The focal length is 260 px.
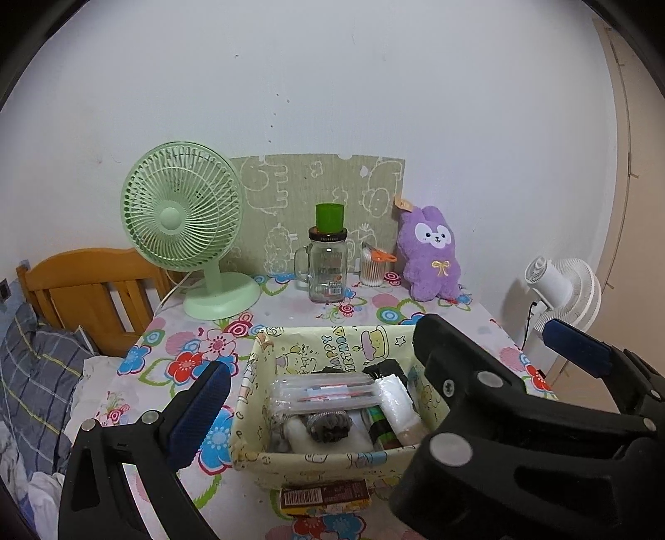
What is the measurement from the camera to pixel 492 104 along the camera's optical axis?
1.432 ft

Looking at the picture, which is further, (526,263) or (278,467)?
(526,263)

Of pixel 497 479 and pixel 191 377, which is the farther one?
pixel 191 377

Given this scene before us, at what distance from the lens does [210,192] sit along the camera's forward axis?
30.7 centimetres

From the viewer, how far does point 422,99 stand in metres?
0.44

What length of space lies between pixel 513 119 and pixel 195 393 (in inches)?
32.87

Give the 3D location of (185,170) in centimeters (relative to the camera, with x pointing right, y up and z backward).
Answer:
(-20.5, 16.4, -27.8)

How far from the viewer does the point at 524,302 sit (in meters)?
0.77

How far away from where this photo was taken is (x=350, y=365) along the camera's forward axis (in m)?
0.29

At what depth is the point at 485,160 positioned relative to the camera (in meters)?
0.52

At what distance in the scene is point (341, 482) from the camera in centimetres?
16.9

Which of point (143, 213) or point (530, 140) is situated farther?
point (530, 140)

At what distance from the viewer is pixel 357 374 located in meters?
0.25

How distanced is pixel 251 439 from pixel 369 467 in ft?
0.32

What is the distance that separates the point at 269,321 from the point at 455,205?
52.0cm

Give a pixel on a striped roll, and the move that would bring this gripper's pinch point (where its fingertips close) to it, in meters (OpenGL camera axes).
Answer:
[382, 432], offset (0.049, -0.110, -0.098)

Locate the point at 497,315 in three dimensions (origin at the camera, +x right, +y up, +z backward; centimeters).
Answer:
(57.8, -8.8, -77.8)

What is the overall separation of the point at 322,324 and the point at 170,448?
390 mm

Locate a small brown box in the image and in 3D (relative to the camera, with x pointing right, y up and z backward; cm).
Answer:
(324,497), at (-0.8, -16.5, -15.5)
